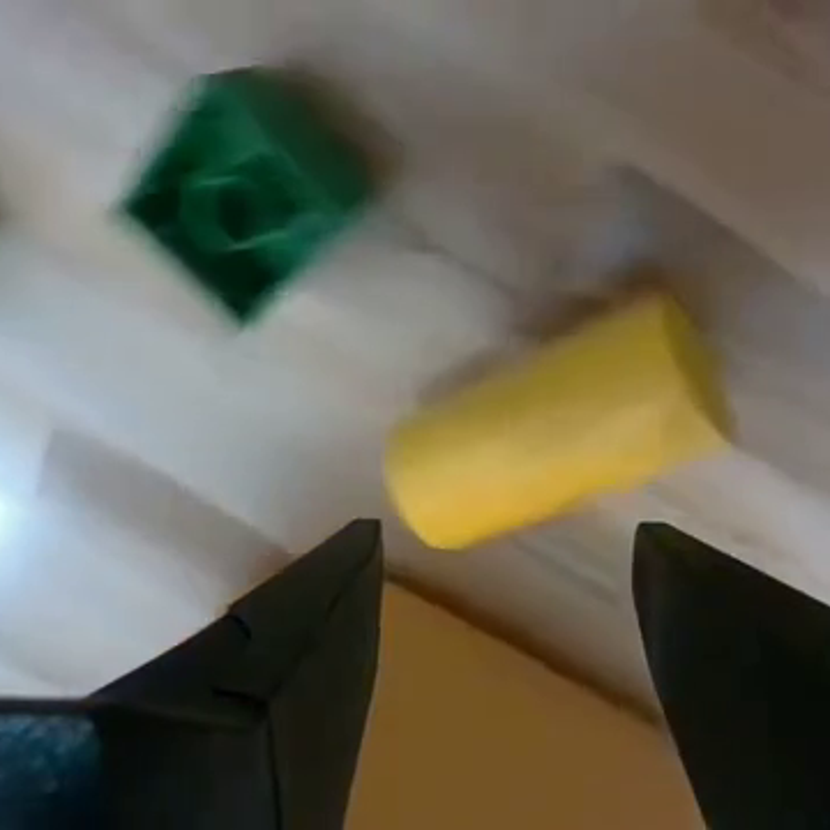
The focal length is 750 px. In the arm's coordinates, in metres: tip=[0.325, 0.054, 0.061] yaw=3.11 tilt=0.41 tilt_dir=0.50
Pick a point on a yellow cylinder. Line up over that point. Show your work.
Yellow cylinder: pixel (552, 436)
Spot straight below the gripper: (556, 448)
Error right in the picture ≈ -0.001 m
Error up in the picture ≈ 0.002 m
Picture right, in the arm's axes = (cos(yaw), sin(yaw)) = (cos(3.11), sin(3.11)) = (-1.000, 0.032)
Picture up, in the arm's axes = (-sin(yaw), cos(yaw)) = (-0.032, -1.000)
Move = error right · picture right + error up · picture up = -0.001 · (-1.000, 0.032) + 0.002 · (-0.032, -1.000) = (0.001, -0.002) m
New position = tip + move = (0.325, 0.054) + (0.001, -0.002) = (0.326, 0.052) m
Distance to move = √(0.001² + (-0.002)²) = 0.002 m
Already lined up (within 0.02 m)? 0.002 < 0.02, so yes
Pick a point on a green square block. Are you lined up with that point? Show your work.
Green square block: pixel (254, 187)
Spot straight below the gripper: (556, 448)
Error right in the picture ≈ -0.057 m
Error up in the picture ≈ 0.040 m
Picture right, in the arm's axes = (cos(yaw), sin(yaw)) = (cos(3.11), sin(3.11)) = (-1.000, 0.032)
Picture up, in the arm's axes = (-sin(yaw), cos(yaw)) = (-0.032, -1.000)
Move = error right · picture right + error up · picture up = -0.057 · (-1.000, 0.032) + 0.040 · (-0.032, -1.000) = (0.056, -0.042) m
New position = tip + move = (0.325, 0.054) + (0.056, -0.042) = (0.381, 0.012) m
Distance to move = √(0.056² + (-0.042)²) = 0.070 m
Lined up (within 0.02 m)? 0.070 ≥ 0.02, so no
